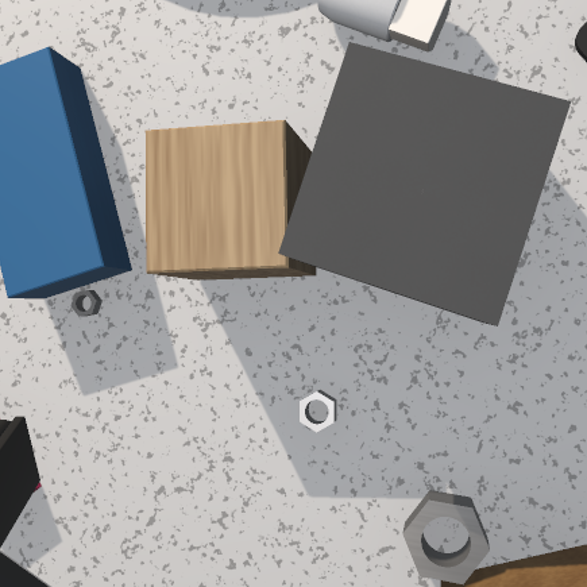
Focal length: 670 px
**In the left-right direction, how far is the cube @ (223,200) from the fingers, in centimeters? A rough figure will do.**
left by 5 cm

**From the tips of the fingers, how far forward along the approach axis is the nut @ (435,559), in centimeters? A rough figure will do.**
10 cm

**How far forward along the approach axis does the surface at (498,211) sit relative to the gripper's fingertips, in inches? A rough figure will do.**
4 in

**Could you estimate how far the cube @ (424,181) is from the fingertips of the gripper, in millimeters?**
107 mm

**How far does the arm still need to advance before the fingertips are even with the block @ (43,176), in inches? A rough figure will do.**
7 in

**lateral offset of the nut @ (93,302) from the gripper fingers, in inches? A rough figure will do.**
left by 4 in

